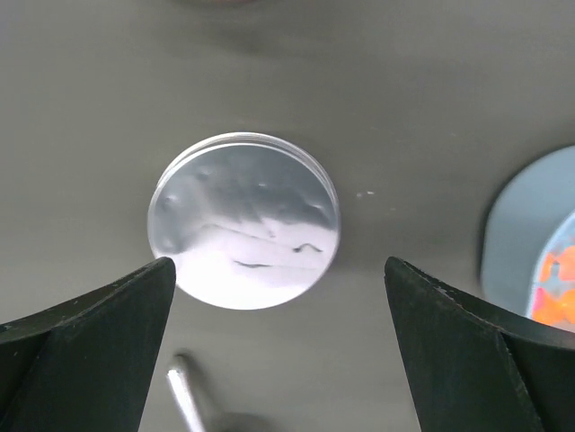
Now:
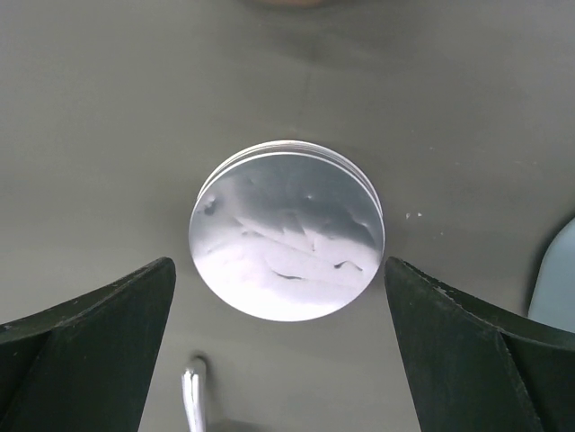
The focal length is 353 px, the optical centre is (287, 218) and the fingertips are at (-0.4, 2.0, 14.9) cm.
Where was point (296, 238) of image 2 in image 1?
[254, 226]
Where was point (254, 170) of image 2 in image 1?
[207, 163]
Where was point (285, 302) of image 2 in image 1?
[251, 290]
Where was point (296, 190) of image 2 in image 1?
[249, 179]
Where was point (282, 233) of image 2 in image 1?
[240, 223]
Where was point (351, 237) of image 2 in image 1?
[307, 220]
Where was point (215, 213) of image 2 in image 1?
[173, 209]
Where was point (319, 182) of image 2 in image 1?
[270, 170]
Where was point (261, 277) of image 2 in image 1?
[225, 268]
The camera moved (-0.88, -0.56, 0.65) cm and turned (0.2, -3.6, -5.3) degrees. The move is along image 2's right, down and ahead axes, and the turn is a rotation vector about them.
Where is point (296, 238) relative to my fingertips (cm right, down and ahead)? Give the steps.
Same point in image 1: (254, 226)
Lens distortion: small
Corrected for the turn = (254, 226) rotated by (-0.2, 3.6, 5.3) degrees = (276, 225)
Parallax in x = 276 − 296 = -20 px
Pixels from centre = 276 − 287 = -11 px
Depth = (focal length × move right − pixels from centre × move ahead) / parallax = (353 × (-0.88) − (-11) × 0.65) / (-20) = (-310.64 − (-7.15)) / (-20) = -303.49 / (-20) = 15.2 cm
Right of the camera = (x − centre x) × depth / focal length = (296 − 287) × 15.2 / 353 = 0.4 cm
Down from the camera = (y − centre y) × depth / focal length = (238 − 218) × 15.2 / 353 = 0.9 cm
From the fingertips = (right, down, depth) − fingertips = (0.4, 0.9, 15.2) − (-0.4, 2.0, 14.9) = (0.8, -1.1, 0.3) cm
Between the fingers? maybe
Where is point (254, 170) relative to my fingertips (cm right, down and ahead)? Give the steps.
Same point in image 1: (207, 163)
Lens distortion: small
Corrected for the turn = (207, 163) rotated by (-0.2, 3.6, 5.3) degrees = (235, 159)
Parallax in x = 235 − 254 = -19 px
Pixels from centre = 235 − 287 = -52 px
Depth = (focal length × move right − pixels from centre × move ahead) / parallax = (353 × (-0.88) − (-52) × 0.65) / (-19) = (-310.64 − (-33.8)) / (-19) = -276.84 / (-19) = 14.6 cm
Right of the camera = (x − centre x) × depth / focal length = (254 − 287) × 14.6 / 353 = -1.4 cm
Down from the camera = (y − centre y) × depth / focal length = (170 − 218) × 14.6 / 353 = -2.0 cm
From the fingertips = (right, down, depth) − fingertips = (-1.4, -2.0, 14.6) − (-0.4, 2.0, 14.9) = (-1.0, -4.0, -0.3) cm
Between the fingers? no
